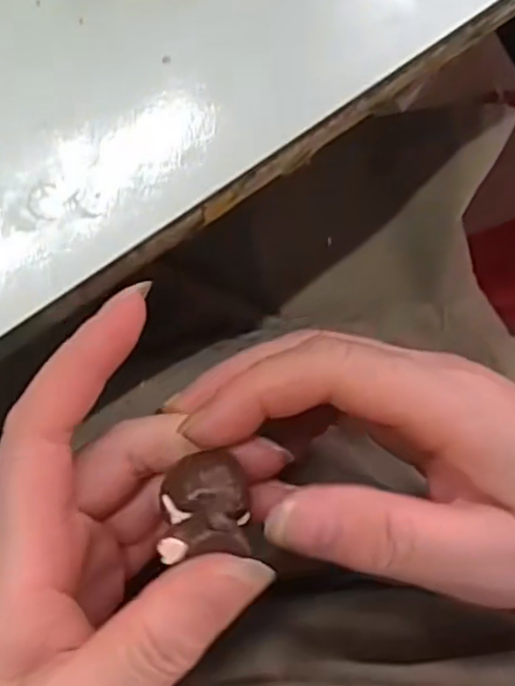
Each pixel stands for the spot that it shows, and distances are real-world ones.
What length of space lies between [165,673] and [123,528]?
54mm

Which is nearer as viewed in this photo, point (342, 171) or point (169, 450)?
point (169, 450)

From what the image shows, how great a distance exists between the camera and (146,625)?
0.537 ft

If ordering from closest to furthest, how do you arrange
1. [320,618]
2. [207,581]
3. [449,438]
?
[207,581], [449,438], [320,618]

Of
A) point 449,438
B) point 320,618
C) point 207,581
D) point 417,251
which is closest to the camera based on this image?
point 207,581

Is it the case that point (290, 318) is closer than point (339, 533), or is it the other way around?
point (339, 533)

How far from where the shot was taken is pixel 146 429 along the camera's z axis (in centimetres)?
20.2

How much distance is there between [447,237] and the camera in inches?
11.75

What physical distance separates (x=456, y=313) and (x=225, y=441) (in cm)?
16.2

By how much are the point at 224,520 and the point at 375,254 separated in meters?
0.177

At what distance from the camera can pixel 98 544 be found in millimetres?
199

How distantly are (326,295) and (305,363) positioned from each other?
5.39 inches

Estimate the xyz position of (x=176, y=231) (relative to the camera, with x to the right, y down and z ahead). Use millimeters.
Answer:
(-24, -34, 206)

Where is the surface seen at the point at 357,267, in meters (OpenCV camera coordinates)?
(0.045, -0.034, 0.317)

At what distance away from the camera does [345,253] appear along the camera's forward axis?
0.320 metres

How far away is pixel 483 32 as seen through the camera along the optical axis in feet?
0.711

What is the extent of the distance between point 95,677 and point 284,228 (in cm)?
21.1

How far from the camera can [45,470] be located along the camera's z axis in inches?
6.75

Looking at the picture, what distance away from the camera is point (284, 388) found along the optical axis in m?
0.188

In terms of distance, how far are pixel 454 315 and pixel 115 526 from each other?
18.0 centimetres

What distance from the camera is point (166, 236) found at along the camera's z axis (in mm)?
206

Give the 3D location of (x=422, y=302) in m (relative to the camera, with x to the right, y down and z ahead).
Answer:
(0.072, -0.018, 0.308)
